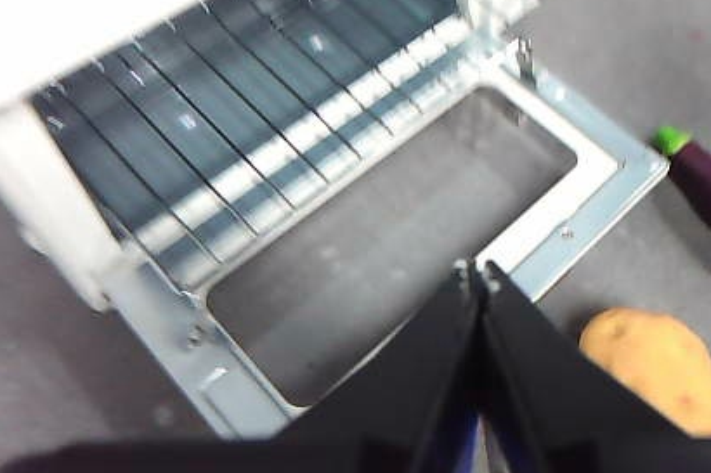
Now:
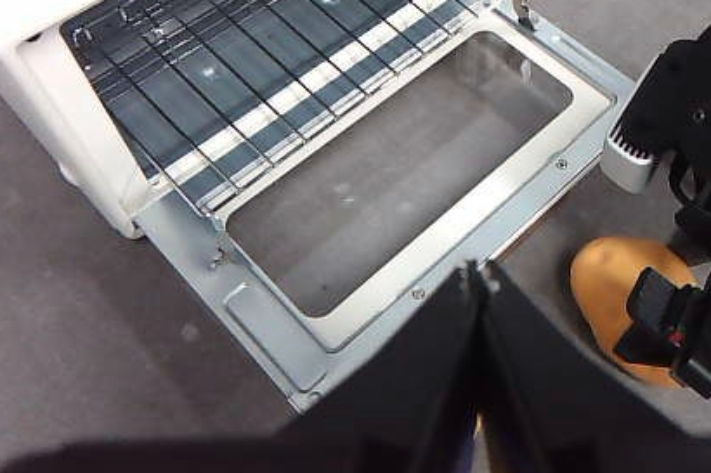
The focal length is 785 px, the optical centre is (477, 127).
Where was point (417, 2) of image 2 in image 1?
[413, 53]
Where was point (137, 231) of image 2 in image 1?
[107, 303]
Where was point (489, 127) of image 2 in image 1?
[489, 192]
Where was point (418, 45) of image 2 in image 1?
[414, 101]
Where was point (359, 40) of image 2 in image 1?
[350, 92]
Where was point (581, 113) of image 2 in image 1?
[587, 177]
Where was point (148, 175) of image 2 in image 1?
[119, 242]
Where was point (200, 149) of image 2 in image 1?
[176, 214]
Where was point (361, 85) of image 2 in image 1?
[352, 144]
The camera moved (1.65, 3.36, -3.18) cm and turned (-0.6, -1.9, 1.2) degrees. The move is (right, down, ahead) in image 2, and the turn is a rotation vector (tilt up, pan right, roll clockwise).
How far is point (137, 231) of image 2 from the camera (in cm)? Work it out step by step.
In image 1: (107, 303)
Lens distortion: small
Without the rotation = (107, 303) rotated by (0.6, 1.9, -1.2) degrees = (143, 299)
Shift in y = 299 - 231 = 68 px
Pixels from centre = 299 - 127 = 172 px
Depth = (focal length · move down - pixels from centre · move ahead) / shift = (785 · 3.36 - 172 · (-3.18)) / 68 = (2637.6 - (-546.96)) / 68 = 3184.56 / 68 = 46.8 cm
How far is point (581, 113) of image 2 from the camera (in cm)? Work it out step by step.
In image 1: (587, 177)
Lens distortion: small
Without the rotation = (587, 177) rotated by (0.6, 1.9, -1.2) degrees = (615, 166)
Shift in y = 166 - 113 = 53 px
Pixels from centre = 166 - 127 = 39 px
Depth = (focal length · move down - pixels from centre · move ahead) / shift = (785 · 3.36 - 39 · (-3.18)) / 53 = (2637.6 - (-124.02)) / 53 = 2761.62 / 53 = 52.1 cm
